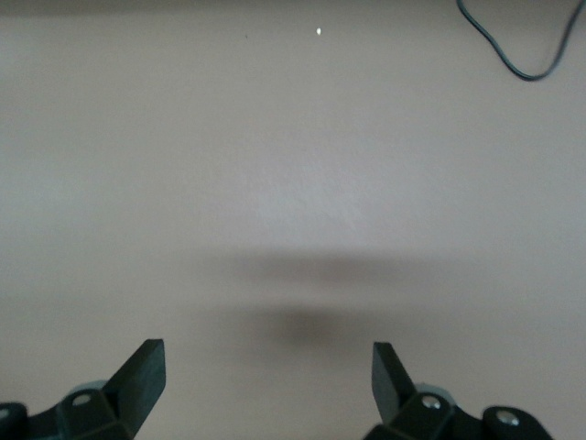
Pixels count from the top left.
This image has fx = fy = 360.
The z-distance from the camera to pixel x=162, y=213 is 0.399 m.
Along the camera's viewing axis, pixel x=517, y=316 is 0.368 m out.
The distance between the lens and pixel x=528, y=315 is 0.367 m.
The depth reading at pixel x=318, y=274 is 0.385 m.
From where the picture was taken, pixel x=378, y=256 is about 0.380 m away.
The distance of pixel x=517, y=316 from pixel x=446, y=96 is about 0.244 m.
